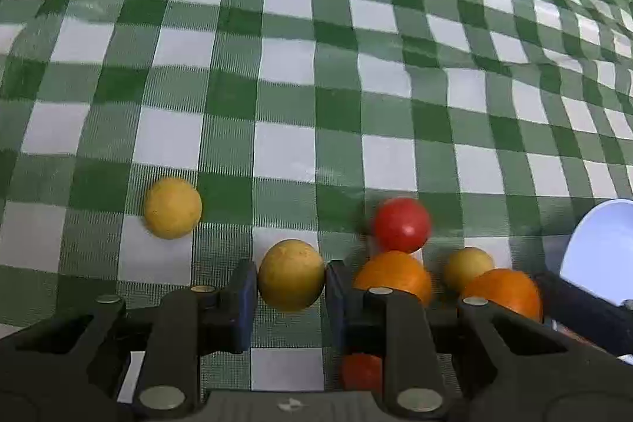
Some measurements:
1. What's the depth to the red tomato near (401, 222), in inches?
Looks like 8.3in.
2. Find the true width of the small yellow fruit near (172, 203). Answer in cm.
Probably around 2.6cm.
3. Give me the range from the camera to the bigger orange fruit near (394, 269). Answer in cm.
It's roughly 19.0cm from the lens.
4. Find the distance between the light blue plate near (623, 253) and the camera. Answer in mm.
249mm.
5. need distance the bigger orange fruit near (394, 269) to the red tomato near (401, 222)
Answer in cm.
It's about 2.9cm.
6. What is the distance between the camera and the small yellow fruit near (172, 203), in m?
Its depth is about 0.185m.
